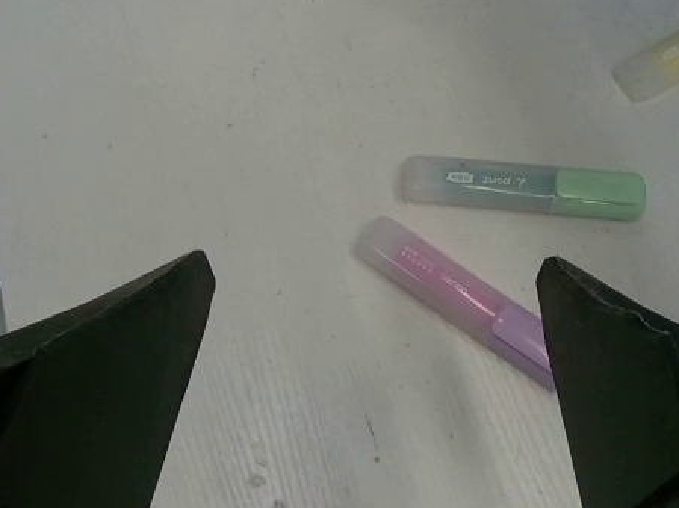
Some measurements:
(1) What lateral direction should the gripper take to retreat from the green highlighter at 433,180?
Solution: left
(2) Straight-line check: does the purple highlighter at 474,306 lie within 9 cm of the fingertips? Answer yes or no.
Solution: no
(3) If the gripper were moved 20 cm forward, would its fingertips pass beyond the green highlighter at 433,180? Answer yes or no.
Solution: yes
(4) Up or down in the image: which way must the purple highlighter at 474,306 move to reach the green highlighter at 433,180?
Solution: up
